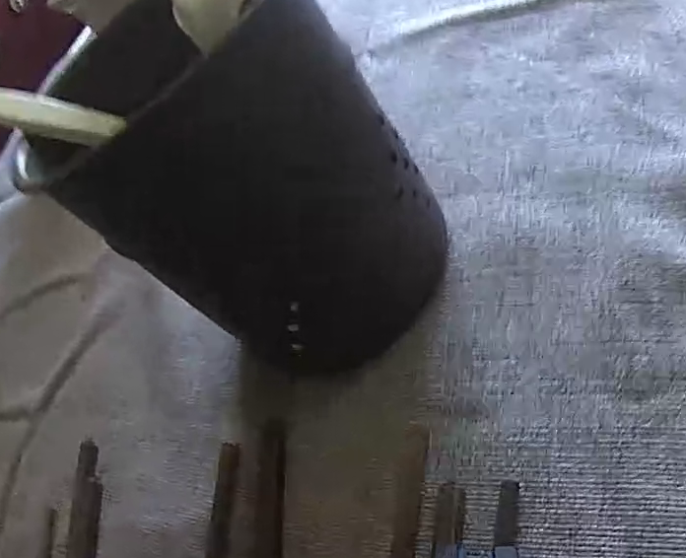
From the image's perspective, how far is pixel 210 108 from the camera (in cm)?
10.9

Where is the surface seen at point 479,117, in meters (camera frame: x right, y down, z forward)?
(0.046, -0.059, 0.209)

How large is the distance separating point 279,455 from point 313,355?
0.104 ft

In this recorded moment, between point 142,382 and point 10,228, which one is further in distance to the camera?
point 10,228

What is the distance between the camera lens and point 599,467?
127mm

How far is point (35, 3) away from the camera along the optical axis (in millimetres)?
640

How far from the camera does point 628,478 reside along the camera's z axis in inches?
4.81

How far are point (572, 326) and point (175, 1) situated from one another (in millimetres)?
137

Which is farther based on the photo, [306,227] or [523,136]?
[523,136]

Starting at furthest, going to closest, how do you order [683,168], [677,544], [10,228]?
[10,228]
[683,168]
[677,544]

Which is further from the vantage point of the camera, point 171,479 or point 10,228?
point 10,228

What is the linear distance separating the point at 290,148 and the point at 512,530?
10.0 centimetres

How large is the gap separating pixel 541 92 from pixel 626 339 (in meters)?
0.104

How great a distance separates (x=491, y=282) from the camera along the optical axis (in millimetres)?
169

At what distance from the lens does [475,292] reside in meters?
0.170

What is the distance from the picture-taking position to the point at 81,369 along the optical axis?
252mm

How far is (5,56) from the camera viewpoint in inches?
23.54

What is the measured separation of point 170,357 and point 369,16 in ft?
0.624

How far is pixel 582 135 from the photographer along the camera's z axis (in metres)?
0.183

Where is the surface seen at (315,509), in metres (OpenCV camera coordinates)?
(-0.009, 0.063, 0.159)

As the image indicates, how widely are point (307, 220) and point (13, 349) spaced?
9.63 inches

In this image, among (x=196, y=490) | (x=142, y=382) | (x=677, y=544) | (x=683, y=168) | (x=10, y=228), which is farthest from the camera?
(x=10, y=228)

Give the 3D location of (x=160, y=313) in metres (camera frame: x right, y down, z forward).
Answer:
(-0.075, 0.011, 0.239)
